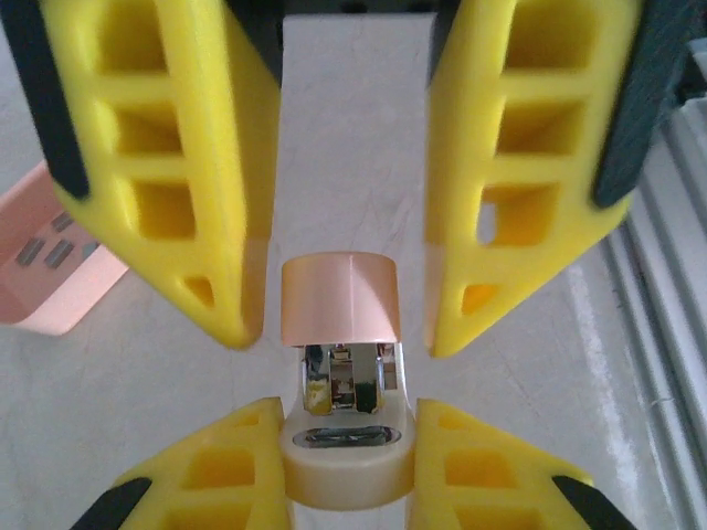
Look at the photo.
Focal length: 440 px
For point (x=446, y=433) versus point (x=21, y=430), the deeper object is point (x=21, y=430).
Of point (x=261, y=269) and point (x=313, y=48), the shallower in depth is point (x=261, y=269).
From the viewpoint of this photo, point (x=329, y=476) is 6.4 cm away.
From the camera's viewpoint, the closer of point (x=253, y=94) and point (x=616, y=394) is point (x=253, y=94).
